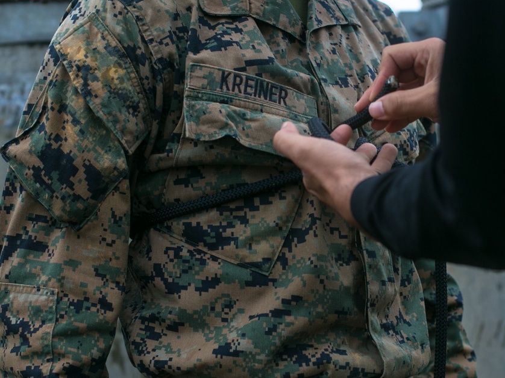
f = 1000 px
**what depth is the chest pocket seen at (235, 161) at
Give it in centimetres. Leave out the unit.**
100.8

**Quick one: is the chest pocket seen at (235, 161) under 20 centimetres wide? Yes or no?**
yes

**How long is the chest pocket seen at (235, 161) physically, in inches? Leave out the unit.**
7.5

